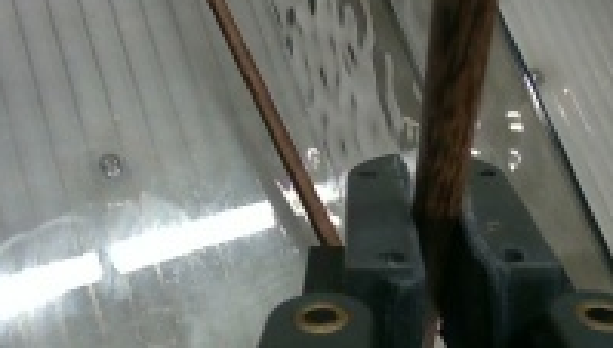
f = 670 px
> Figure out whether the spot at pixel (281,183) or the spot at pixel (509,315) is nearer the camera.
the spot at pixel (509,315)
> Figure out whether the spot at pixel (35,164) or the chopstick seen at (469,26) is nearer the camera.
the chopstick seen at (469,26)
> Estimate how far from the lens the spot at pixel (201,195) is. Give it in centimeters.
approx. 23 centimeters
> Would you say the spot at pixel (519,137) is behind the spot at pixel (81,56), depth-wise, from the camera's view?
nope
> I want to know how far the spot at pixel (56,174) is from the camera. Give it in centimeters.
approx. 22 centimeters
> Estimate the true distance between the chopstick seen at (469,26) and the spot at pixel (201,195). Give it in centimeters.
approx. 17 centimeters
